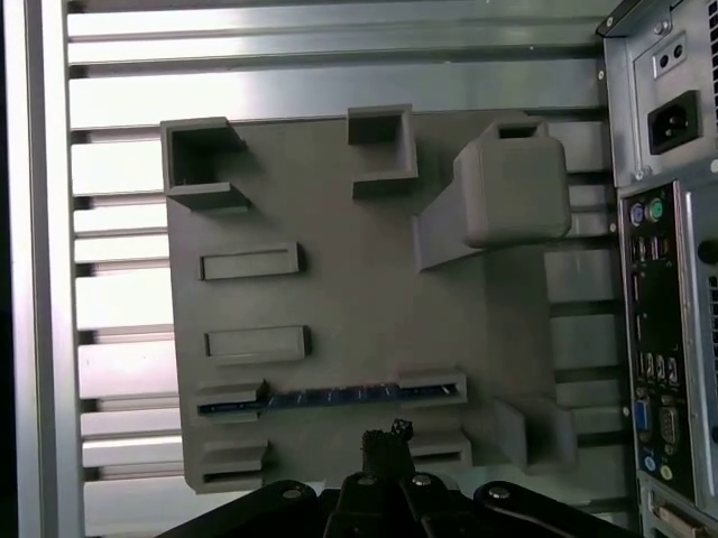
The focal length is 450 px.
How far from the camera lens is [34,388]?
0.837ft

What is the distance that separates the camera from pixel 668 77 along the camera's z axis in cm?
23.3

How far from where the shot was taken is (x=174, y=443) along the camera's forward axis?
257 mm

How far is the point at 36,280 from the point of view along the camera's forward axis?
258 mm

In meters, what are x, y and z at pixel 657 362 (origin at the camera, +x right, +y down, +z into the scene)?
(0.157, 0.046, 0.230)

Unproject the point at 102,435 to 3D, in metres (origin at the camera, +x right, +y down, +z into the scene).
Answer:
(-0.149, 0.094, 0.257)

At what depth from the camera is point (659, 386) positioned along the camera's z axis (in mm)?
230

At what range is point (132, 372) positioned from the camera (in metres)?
0.258

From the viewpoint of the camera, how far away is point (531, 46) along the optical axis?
27.1 centimetres

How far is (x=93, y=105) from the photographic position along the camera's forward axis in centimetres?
26.4

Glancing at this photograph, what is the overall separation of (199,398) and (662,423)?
24.0cm

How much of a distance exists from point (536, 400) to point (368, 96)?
7.97 inches

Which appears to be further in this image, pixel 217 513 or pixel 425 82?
pixel 425 82

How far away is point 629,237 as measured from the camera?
250 mm

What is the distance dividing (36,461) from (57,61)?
23.7 centimetres

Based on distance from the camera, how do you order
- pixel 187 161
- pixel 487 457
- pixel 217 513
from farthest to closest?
pixel 487 457
pixel 187 161
pixel 217 513

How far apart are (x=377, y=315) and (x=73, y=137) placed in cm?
21.0

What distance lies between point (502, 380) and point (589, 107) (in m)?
0.175

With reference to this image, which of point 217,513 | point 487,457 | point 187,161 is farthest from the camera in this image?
point 487,457

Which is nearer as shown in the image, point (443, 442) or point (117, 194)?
point (443, 442)

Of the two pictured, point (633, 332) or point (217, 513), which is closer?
point (217, 513)

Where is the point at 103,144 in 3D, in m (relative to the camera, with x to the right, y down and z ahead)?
(-0.151, -0.078, 0.263)

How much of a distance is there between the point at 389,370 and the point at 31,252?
22.1 centimetres
